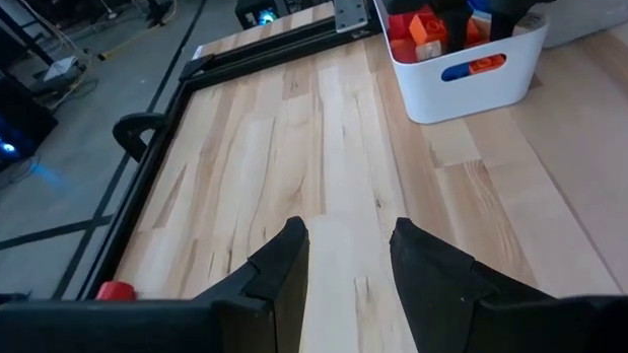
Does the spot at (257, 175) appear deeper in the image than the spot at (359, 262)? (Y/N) Y
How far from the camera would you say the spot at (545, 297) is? About 5.8 cm
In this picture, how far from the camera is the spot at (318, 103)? About 45.0 cm
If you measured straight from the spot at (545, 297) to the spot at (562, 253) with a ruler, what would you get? About 22.6 cm
